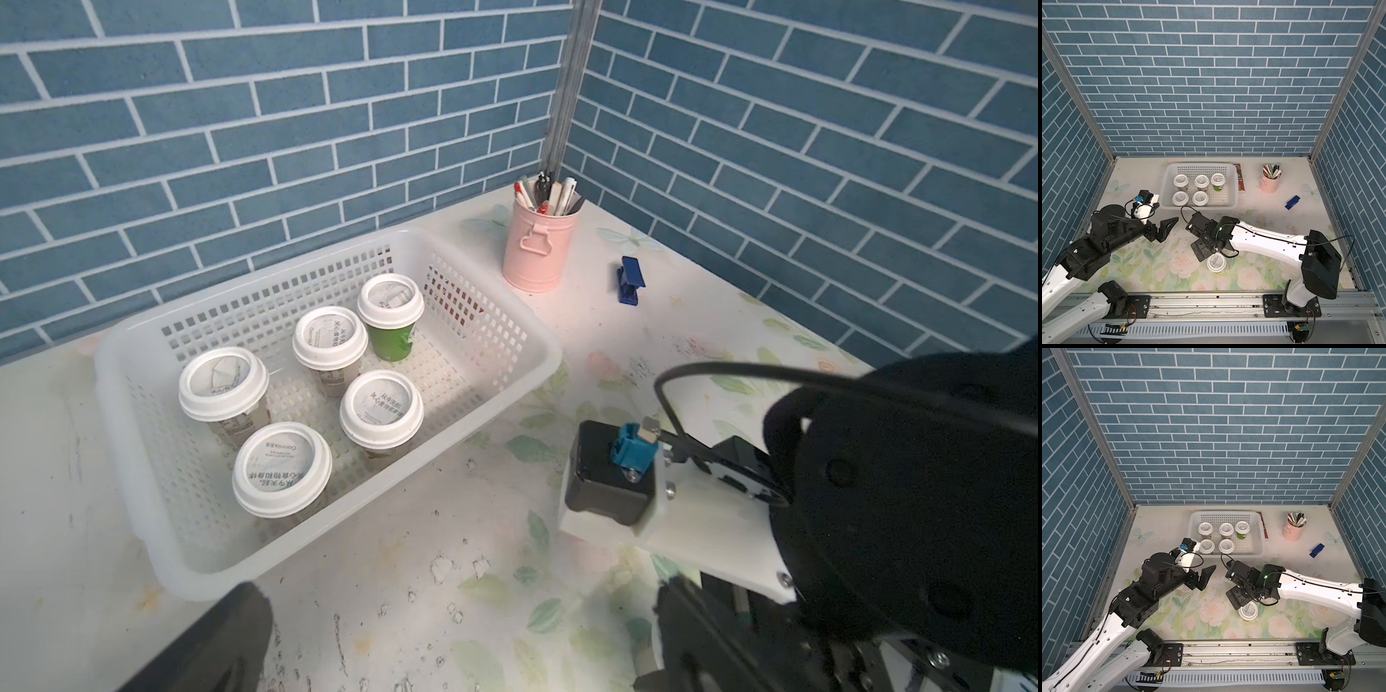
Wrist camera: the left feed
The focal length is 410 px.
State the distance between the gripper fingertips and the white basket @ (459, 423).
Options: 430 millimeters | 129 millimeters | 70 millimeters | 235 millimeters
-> 235 millimeters
